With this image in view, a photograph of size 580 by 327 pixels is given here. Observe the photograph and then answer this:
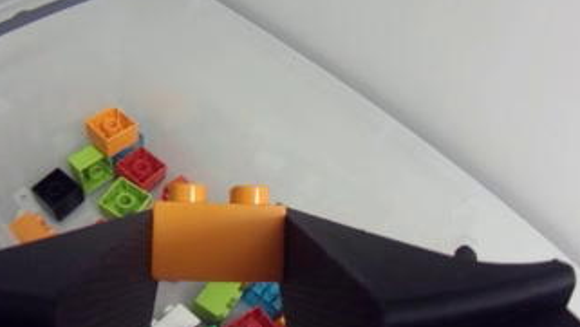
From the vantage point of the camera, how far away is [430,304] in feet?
0.149

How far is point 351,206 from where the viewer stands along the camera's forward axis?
15.70 inches

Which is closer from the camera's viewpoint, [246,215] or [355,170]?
[246,215]

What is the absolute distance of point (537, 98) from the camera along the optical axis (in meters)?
0.390

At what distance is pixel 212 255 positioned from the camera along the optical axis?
3.81 inches

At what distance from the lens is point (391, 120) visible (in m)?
0.496

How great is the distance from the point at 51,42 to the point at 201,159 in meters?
0.249

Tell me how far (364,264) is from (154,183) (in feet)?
0.988

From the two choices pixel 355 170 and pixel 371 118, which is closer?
pixel 355 170

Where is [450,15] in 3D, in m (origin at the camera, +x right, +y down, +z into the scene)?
(0.178, -0.152, 0.400)

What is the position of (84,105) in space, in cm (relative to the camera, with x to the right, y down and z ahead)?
(-20.9, -5.6, 37.9)

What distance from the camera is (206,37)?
499 millimetres

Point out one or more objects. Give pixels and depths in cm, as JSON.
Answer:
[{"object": "orange plastic brick", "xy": [217, 239], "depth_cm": 9.7}]

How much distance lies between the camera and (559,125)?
1.275 ft

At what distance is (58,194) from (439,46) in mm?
409

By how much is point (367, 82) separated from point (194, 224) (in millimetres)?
451

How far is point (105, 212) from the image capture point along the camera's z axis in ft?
0.967

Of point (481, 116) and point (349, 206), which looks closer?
point (349, 206)
